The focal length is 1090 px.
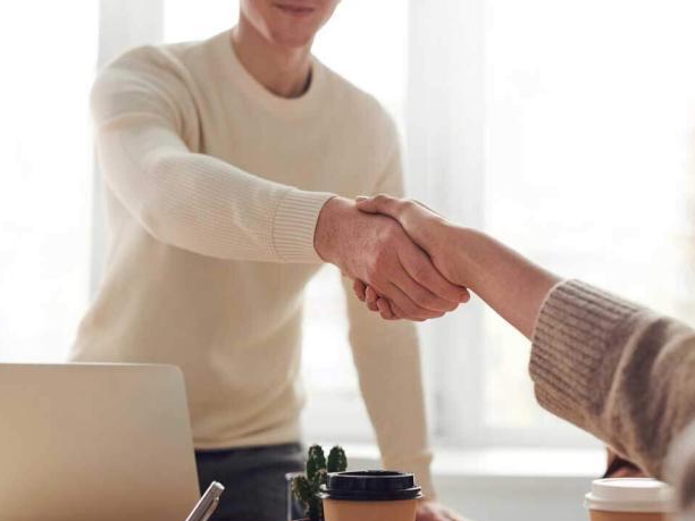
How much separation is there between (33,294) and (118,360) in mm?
1314

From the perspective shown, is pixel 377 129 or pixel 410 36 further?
pixel 410 36

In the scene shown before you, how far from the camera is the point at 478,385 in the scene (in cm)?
312

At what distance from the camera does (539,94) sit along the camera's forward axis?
3048mm

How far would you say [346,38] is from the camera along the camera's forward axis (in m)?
3.15

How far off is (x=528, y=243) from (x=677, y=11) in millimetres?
744

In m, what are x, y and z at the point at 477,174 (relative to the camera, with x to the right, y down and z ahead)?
(0.37, -0.25, 3.09)

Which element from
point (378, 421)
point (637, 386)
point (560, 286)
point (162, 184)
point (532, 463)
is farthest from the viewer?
point (532, 463)

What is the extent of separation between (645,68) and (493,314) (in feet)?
2.64

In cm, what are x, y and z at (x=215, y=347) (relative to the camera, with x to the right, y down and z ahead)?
(-24, 16, 201)

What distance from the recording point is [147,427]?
4.52 feet

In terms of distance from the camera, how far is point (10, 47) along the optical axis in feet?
10.8

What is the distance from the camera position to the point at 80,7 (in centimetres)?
329

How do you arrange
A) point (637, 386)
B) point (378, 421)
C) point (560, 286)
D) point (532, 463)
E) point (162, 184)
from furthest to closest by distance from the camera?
point (532, 463)
point (378, 421)
point (162, 184)
point (560, 286)
point (637, 386)

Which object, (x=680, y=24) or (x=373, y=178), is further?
(x=680, y=24)

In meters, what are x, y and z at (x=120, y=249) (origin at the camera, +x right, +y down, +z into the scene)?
(-0.42, -0.02, 2.04)

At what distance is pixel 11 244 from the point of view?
3209 mm

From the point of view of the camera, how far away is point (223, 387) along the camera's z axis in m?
1.99

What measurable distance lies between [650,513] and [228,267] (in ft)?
3.41

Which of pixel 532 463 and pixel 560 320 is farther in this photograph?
pixel 532 463

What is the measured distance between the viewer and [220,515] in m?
1.85

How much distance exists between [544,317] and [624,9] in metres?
2.21

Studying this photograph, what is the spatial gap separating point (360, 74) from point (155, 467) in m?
1.96
